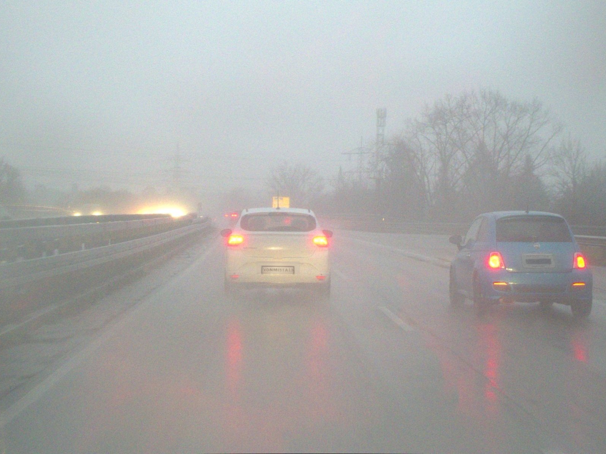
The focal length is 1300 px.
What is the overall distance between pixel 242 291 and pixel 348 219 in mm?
1933

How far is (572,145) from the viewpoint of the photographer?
55.8 feet

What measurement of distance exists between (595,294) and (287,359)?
493cm

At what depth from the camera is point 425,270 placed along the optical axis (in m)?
17.1

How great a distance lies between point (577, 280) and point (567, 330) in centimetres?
65

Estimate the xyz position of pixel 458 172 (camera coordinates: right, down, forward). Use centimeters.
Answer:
(206, -71, 1718)

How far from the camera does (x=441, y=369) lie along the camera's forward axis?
16.9 metres

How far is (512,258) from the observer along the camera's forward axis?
1704 centimetres

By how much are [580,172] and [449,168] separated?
5.62ft

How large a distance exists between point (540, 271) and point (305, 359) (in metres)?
4.27

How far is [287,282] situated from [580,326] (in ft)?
15.5

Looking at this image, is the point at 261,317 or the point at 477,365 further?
the point at 261,317

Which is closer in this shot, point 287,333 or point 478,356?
point 478,356

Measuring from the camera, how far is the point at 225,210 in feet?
64.3

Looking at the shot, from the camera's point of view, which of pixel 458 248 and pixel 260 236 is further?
pixel 260 236

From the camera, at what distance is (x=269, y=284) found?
1955 cm

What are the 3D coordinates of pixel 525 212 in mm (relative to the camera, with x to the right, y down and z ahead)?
(2922, -185, 17022)

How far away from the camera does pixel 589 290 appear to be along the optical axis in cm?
1698

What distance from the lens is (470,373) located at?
1711cm

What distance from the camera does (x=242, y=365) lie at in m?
19.6

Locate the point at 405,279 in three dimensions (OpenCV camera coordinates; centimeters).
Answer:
(135, 69, 1715)
